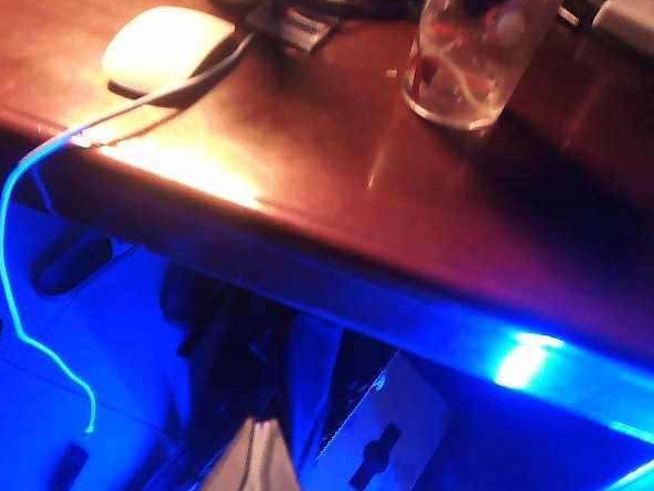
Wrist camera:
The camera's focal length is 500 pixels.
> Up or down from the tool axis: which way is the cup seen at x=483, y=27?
up
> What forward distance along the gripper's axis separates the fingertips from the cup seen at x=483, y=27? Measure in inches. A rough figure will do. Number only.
10
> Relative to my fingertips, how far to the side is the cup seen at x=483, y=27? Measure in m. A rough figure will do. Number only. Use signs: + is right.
+0.11
